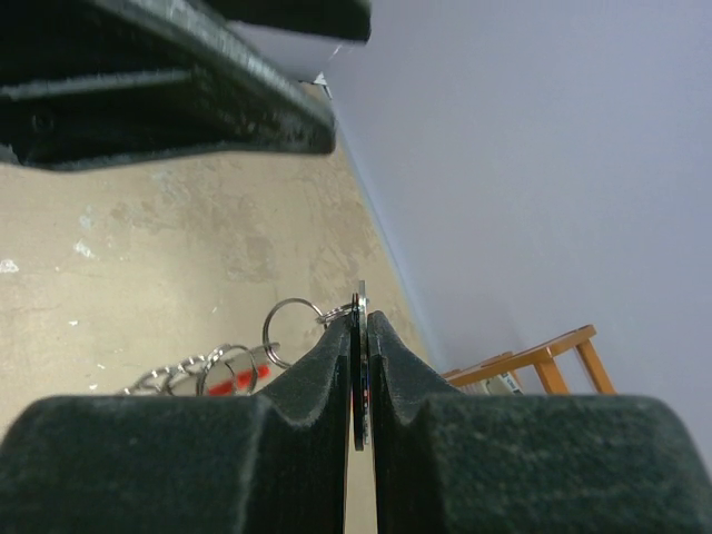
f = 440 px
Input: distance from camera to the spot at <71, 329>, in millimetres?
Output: ~454 millimetres
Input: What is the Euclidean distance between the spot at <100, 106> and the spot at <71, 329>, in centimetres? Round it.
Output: ~43 centimetres
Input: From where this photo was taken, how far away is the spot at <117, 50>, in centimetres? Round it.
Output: ~9 centimetres
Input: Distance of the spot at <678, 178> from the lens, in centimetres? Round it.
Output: ~48 centimetres
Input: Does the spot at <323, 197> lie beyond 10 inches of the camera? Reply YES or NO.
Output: YES
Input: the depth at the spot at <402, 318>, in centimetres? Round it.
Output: ~74 centimetres
